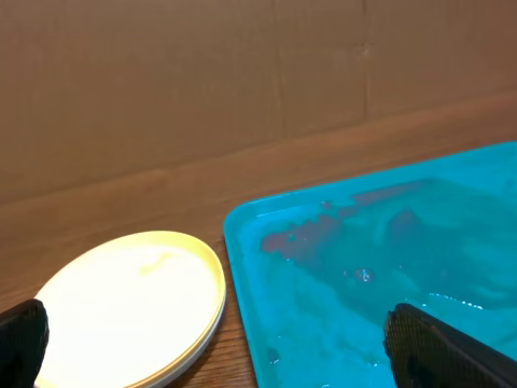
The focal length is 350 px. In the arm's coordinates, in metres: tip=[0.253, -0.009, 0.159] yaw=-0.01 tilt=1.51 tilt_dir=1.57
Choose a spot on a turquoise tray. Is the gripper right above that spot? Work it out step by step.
Turquoise tray: pixel (430, 233)
Going straight down, the gripper lands: below the picture
Gap right in the picture ≈ 0.184 m
Gap up in the picture ≈ 0.215 m
Picture right, in the arm's axes = (cos(yaw), sin(yaw)) = (cos(-0.01), sin(-0.01)) = (1.000, -0.010)
Picture up, in the arm's axes = (-sin(yaw), cos(yaw)) = (0.010, 1.000)
Move = gap right · picture right + gap up · picture up = 0.184 · (1.000, -0.010) + 0.215 · (0.010, 1.000) = (0.186, 0.213) m
New position = tip + move = (0.253, -0.009) + (0.186, 0.213) = (0.439, 0.204) m
Length of the move = √(0.186² + 0.213²) = 0.283 m
Lined up (within 0.02 m)? 0.283 ≥ 0.02, so no
